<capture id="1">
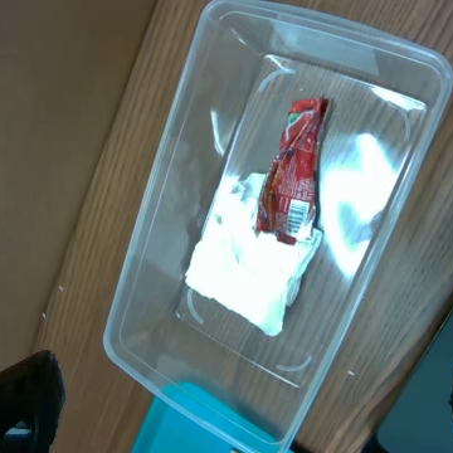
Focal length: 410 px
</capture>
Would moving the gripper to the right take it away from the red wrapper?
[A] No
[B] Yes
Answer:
[A]
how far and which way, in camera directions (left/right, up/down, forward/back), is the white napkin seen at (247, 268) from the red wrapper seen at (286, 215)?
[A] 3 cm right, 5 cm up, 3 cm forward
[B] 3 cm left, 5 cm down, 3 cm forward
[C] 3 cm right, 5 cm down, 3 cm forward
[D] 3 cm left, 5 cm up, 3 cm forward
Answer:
[B]
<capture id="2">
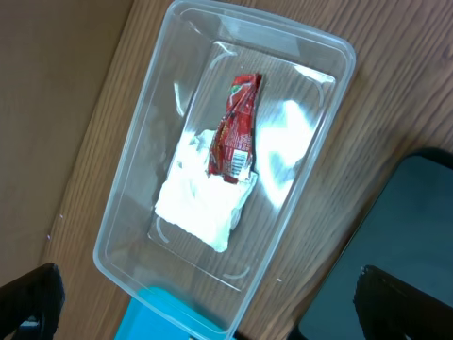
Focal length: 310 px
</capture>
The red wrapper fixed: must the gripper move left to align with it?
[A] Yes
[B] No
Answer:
[B]
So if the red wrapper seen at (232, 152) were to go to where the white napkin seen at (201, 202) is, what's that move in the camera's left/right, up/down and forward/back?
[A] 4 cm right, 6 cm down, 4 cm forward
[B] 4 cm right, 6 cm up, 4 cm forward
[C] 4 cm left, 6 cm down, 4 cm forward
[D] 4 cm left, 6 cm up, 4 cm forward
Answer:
[C]
